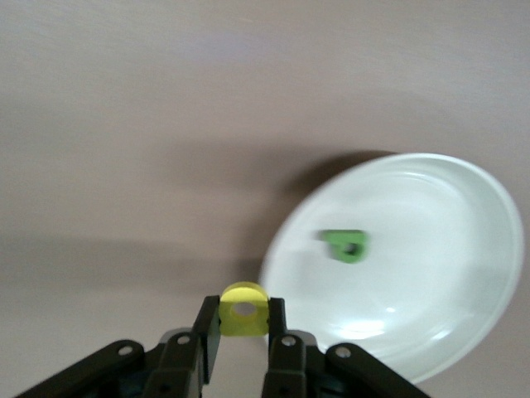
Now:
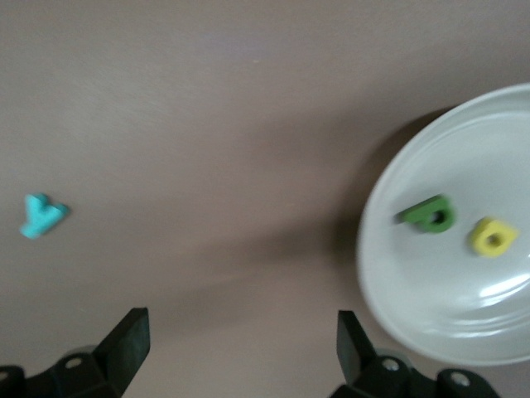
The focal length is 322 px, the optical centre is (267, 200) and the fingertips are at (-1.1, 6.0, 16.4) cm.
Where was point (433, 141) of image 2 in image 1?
[370, 177]
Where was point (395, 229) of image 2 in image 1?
[314, 243]
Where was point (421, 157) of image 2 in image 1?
[359, 189]
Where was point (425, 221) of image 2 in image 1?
[340, 248]
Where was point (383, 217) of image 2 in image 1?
[308, 228]
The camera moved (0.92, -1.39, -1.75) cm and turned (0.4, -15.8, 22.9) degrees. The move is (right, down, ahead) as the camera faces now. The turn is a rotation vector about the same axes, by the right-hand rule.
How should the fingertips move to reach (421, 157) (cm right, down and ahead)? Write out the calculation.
Match in image 1: (359, 189)
Lens distortion: small
With the camera's turn undone = (359, 189) rotated by (-0.4, 15.8, -22.9) degrees = (450, 132)
Parallax in x = 450 - 421 = 29 px
Pixels from centre = 450 - 267 = 183 px
Depth = (focal length · move right - pixels from centre · move ahead) / parallax = (322 · 0.92 - 183 · (-1.75)) / 29 = (296.24 - (-320.25)) / 29 = 616.49 / 29 = 21.3 cm
Right of the camera ≈ 10.3 cm
Down from the camera ≈ -2.8 cm
Offset = (right, down, depth) - fingertips = (10.3, -2.8, 21.3) - (-1.1, 6.0, 16.4) = (11.4, -8.8, 4.9) cm
If I closed now, would that point be between the fingertips? no
